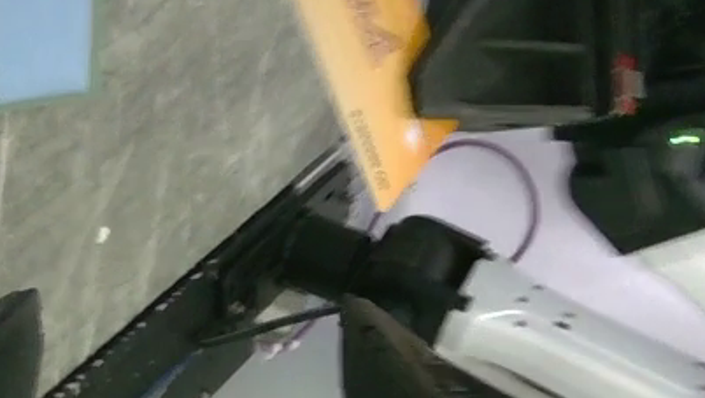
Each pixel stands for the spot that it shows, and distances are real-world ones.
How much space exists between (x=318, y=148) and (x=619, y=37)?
1.216 feet

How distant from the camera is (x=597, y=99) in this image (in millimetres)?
280

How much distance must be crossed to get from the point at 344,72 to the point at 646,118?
0.211 m

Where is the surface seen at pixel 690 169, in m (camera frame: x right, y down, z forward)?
(0.153, -0.013, 0.382)

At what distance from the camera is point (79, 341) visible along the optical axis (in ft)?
1.353

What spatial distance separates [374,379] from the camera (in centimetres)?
11.8

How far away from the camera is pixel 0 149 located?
1.047ft

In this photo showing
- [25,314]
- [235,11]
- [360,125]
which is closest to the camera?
[25,314]

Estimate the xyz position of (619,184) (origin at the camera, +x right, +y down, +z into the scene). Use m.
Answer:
(0.121, -0.006, 0.378)

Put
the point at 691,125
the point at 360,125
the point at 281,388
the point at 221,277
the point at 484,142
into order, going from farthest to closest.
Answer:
the point at 484,142 → the point at 281,388 → the point at 221,277 → the point at 691,125 → the point at 360,125

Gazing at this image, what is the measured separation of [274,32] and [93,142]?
17.8 centimetres

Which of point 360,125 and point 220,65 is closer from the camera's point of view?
point 360,125

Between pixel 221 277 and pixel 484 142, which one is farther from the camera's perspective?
pixel 484 142

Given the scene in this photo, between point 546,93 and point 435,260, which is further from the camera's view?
point 435,260

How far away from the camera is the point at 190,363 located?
1.742 ft

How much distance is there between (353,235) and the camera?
0.593 metres

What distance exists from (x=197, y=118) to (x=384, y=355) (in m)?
0.366

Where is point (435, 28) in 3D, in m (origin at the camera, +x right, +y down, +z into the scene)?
(0.024, -0.052, 0.243)

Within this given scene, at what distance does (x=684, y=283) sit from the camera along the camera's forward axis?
0.420 m

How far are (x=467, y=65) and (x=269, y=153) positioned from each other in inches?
12.79

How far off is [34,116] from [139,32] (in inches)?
3.14

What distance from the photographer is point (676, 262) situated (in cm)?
41.0

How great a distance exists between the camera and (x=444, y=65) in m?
0.237
